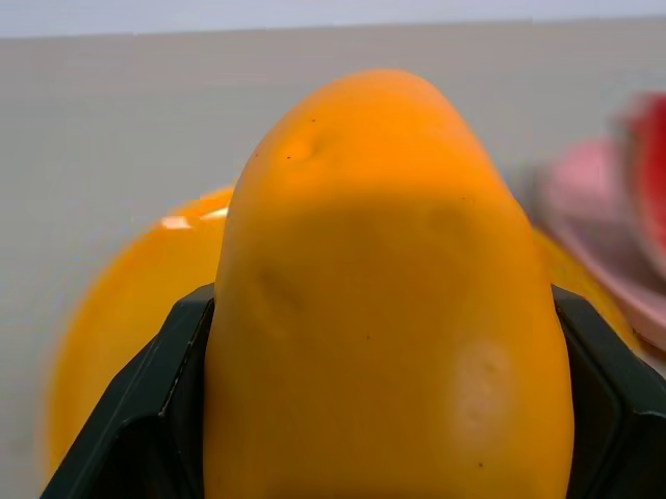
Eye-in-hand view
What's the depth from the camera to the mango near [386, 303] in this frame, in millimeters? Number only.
59
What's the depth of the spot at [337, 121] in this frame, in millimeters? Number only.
74
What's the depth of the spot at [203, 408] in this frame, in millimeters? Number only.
68
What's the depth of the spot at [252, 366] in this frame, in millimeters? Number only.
61
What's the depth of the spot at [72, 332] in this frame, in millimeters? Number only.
155
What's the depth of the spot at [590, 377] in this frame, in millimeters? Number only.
64
